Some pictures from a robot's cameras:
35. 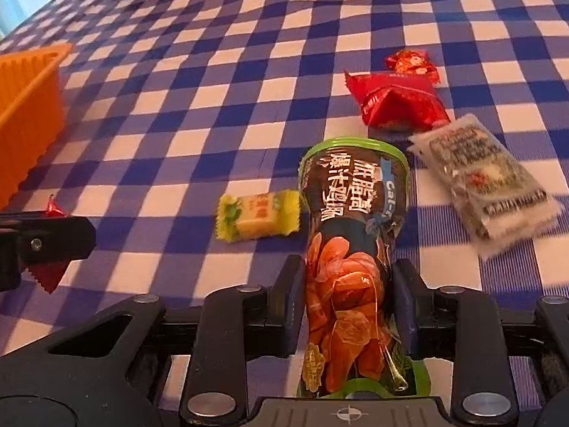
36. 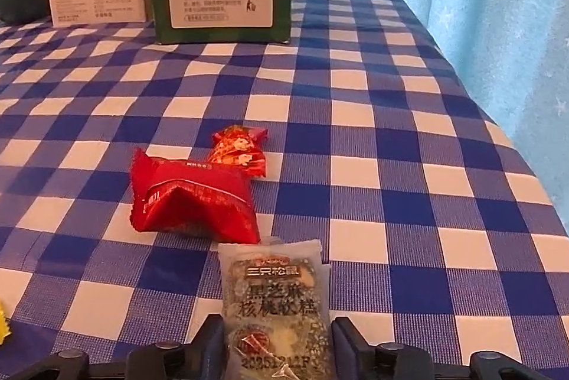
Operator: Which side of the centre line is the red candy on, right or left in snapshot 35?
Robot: right
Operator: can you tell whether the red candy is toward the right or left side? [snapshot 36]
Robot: left
